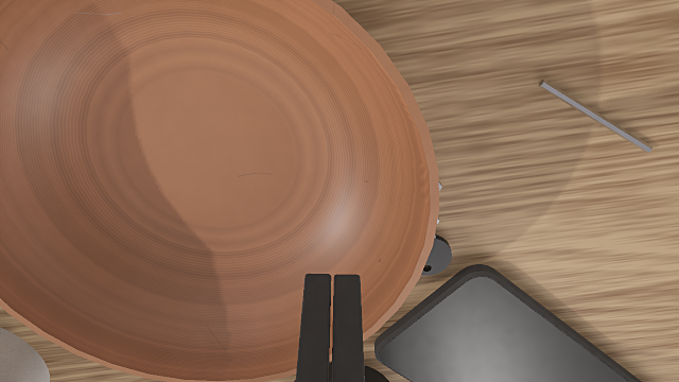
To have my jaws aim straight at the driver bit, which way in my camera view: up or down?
up
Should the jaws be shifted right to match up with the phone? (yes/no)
yes
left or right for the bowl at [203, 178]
left
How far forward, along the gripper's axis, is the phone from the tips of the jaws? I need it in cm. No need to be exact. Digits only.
7
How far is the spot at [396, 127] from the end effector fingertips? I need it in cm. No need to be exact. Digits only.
6
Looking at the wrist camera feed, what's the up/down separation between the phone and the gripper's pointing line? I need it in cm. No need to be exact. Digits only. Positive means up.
-9
